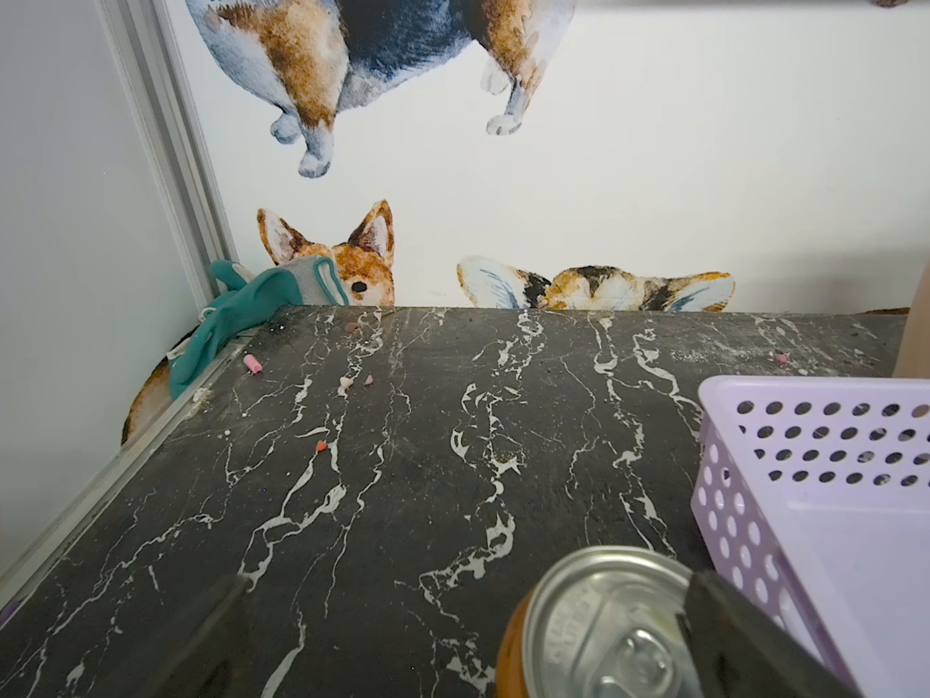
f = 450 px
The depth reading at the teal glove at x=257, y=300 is 45.7 centimeters.
